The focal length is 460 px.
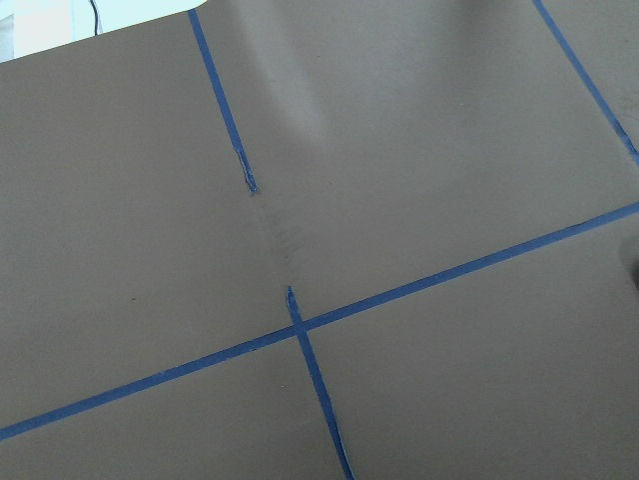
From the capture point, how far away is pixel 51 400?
1.405 feet

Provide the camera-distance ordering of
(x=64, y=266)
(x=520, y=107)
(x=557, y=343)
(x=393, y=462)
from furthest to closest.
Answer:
(x=520, y=107) → (x=64, y=266) → (x=557, y=343) → (x=393, y=462)

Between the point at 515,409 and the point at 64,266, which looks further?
the point at 64,266

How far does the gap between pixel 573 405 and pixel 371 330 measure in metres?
0.193

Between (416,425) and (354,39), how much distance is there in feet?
1.400

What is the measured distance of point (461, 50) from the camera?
1.776ft

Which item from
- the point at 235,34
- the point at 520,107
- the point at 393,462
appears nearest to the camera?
the point at 393,462

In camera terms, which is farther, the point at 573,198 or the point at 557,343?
the point at 573,198

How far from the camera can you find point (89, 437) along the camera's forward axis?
418 mm

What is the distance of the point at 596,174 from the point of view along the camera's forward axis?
491 millimetres

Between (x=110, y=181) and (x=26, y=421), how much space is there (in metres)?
0.245

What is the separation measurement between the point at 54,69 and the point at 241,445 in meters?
0.469

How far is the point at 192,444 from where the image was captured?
0.415 metres

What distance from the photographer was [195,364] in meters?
0.437

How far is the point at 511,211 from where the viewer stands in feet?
1.574

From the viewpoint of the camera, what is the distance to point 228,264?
0.466 m

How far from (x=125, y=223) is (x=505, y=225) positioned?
39.2 centimetres

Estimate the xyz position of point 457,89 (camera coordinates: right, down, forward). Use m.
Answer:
(0.156, -0.173, 0.525)

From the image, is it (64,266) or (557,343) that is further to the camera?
(64,266)

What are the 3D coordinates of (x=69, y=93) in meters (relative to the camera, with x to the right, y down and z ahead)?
(-0.287, -0.171, 0.530)

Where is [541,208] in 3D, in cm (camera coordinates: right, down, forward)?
(22.9, -3.5, 48.0)

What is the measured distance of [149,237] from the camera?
476 millimetres

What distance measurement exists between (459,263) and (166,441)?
322 millimetres
